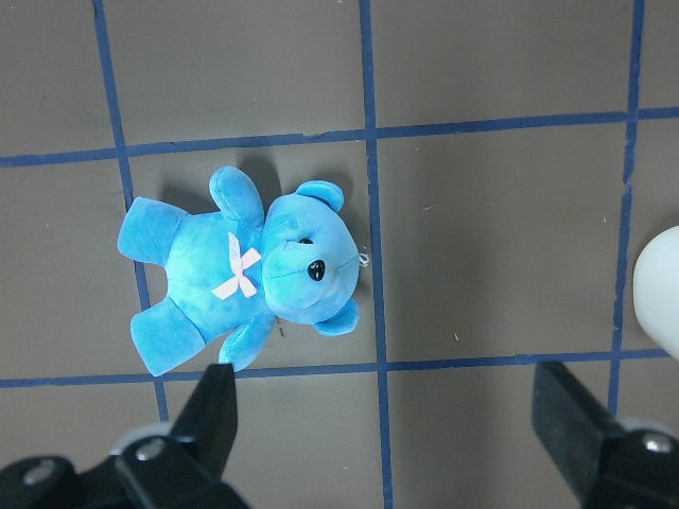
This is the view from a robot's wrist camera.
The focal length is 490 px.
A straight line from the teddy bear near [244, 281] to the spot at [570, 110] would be 0.330 meters long.
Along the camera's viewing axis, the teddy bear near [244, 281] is 0.415 meters out.
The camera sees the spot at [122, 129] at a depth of 0.461 meters.
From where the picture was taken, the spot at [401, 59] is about 0.442 meters away.
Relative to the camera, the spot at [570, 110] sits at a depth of 0.447 meters.
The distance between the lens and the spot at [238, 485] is 0.517 meters.
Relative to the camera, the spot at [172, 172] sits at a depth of 0.465 meters.
